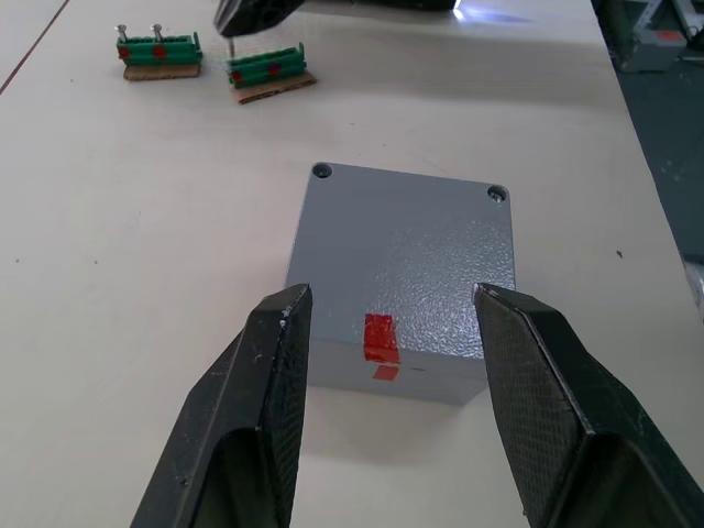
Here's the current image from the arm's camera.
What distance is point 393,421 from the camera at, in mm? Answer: Approximately 171 mm
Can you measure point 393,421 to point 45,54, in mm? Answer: Approximately 307 mm
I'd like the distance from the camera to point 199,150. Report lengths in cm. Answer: Approximately 23.9 cm
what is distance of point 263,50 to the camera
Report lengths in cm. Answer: Approximately 28.5 cm
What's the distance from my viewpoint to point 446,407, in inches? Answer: Approximately 6.9 in
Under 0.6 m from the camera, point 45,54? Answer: Yes
